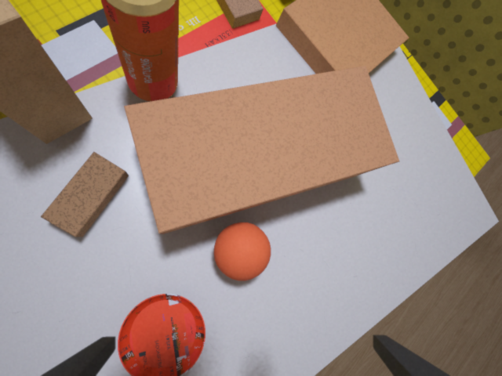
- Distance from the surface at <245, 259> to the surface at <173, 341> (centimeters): 11.2
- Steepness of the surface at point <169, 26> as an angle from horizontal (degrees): 90
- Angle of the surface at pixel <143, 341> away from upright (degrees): 90
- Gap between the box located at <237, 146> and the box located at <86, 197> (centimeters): 1.7
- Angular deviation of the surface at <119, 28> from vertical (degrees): 0
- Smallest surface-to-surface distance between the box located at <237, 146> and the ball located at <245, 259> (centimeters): 1.1
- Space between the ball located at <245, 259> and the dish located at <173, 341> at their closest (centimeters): 4.0
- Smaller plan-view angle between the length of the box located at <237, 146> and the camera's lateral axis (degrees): 18
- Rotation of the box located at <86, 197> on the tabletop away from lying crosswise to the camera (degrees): 59
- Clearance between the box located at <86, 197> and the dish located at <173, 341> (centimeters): 8.2
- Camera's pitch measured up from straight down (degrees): 17
